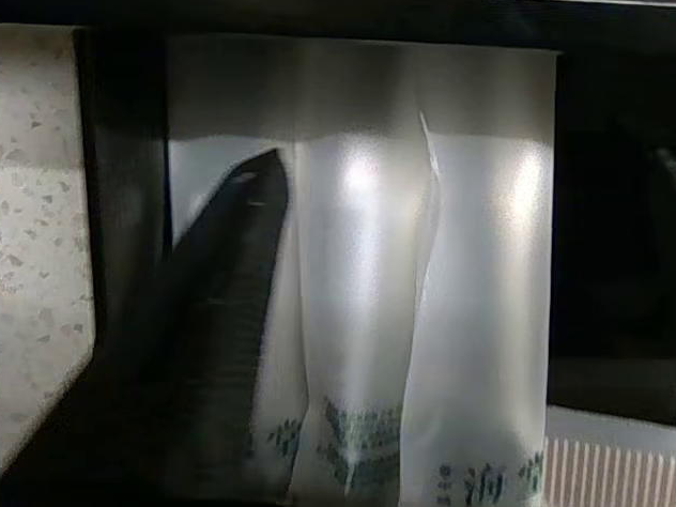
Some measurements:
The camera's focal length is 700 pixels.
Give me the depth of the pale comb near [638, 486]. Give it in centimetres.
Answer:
I'd estimate 14.9 centimetres.
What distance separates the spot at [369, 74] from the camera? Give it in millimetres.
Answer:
126 millimetres, roughly.
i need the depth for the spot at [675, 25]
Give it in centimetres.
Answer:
The depth is 8.3 centimetres.
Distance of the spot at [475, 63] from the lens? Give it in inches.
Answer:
That's 4.7 inches.
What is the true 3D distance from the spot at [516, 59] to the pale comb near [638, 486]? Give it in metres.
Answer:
Straight line: 0.097 metres.
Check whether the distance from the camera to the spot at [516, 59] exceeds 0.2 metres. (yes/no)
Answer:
No
